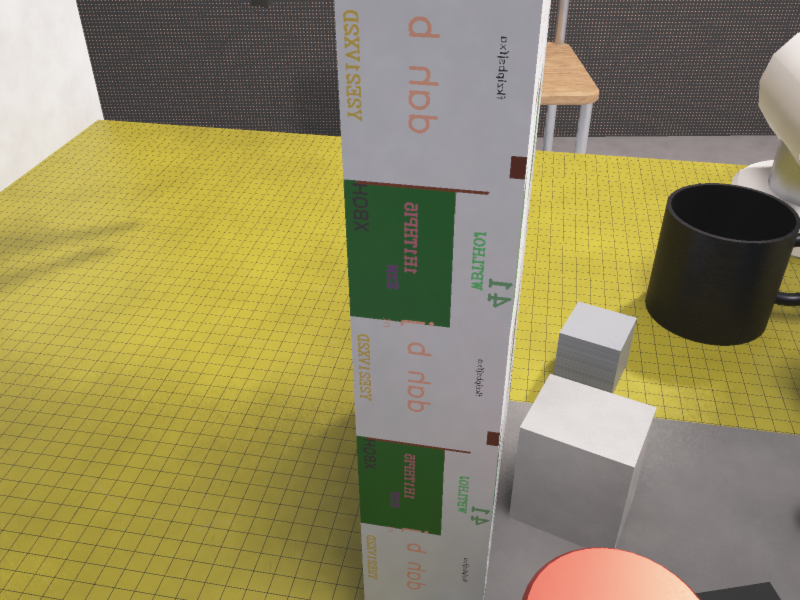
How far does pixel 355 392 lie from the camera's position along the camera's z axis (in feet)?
0.954

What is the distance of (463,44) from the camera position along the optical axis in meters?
0.209

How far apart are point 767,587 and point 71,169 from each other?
0.740 metres

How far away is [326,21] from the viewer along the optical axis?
2492mm

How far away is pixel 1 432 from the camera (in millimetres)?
486

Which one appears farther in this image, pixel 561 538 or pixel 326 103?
pixel 326 103

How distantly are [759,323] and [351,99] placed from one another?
0.435 metres

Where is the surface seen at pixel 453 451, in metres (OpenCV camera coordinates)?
(0.021, 0.060, 0.298)

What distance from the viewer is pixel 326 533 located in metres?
0.420

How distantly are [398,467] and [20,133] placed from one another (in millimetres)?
661

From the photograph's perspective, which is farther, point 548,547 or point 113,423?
point 113,423

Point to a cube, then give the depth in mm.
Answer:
[594, 347], 495 mm

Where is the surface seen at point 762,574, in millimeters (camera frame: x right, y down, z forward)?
(188, 143, 395)

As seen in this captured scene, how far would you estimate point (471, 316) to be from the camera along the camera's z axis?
0.853 feet

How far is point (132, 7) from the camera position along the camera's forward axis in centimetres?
246.0

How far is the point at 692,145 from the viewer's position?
2667 mm

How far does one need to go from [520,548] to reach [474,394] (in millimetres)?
167

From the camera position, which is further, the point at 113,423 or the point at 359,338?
the point at 113,423
